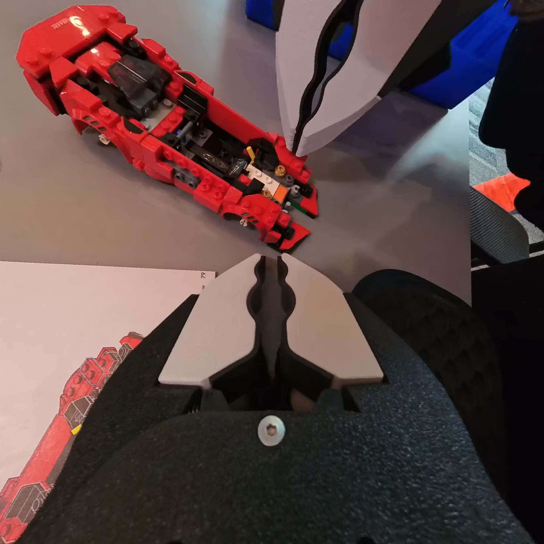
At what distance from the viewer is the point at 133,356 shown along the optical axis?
0.071 meters

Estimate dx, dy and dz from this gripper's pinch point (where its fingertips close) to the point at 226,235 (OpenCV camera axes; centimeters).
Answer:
(-3.0, -1.5, 0.5)

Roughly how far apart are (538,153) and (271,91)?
24.4 cm

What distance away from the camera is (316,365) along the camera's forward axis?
2.64 inches

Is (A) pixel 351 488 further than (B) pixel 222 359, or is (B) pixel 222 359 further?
(B) pixel 222 359

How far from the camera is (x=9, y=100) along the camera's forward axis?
130 millimetres

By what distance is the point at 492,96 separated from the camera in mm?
201

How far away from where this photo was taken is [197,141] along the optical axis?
0.498 ft

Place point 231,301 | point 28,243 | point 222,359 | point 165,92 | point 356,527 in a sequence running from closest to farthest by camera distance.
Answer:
1. point 356,527
2. point 222,359
3. point 231,301
4. point 28,243
5. point 165,92

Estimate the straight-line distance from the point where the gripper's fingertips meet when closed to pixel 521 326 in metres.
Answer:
0.212

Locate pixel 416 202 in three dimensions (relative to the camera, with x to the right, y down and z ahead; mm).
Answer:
(138, -66, 219)

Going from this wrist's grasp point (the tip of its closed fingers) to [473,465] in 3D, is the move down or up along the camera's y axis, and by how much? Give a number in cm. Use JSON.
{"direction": "down", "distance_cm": 4.9}

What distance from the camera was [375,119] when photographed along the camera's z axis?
0.236 metres

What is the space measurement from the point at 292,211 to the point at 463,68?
0.259m

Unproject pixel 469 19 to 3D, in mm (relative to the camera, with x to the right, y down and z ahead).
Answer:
(72, -92, 83)

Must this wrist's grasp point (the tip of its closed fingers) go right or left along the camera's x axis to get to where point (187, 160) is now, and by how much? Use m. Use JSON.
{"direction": "left", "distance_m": 0.046}

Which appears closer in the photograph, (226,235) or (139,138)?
(139,138)

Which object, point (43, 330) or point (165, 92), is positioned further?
point (165, 92)

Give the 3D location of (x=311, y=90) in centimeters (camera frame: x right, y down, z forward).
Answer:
(2.1, -9.8, 12.3)

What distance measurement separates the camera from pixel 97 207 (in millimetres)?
129

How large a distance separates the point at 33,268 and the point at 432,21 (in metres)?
0.203

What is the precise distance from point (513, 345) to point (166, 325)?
0.823 feet

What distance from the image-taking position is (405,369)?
0.066 meters

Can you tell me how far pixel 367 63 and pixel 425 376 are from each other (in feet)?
0.424

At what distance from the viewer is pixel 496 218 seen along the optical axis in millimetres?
317

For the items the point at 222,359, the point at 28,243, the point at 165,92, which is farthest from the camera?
the point at 165,92

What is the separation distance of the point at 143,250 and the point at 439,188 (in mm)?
279
